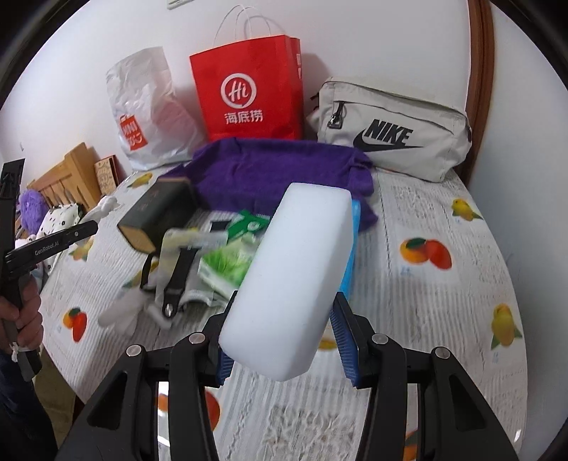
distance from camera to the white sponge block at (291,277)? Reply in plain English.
Roughly 3.4in from the viewpoint.
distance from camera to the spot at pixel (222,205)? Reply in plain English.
Roughly 13.1in from the viewpoint.
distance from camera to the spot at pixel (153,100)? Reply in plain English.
Roughly 13.5in from the viewpoint.
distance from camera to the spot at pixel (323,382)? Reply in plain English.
Roughly 6.6in from the viewpoint.
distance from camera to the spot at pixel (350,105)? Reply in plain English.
Roughly 14.5in from the viewpoint.
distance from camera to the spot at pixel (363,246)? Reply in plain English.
Roughly 10.8in from the viewpoint.
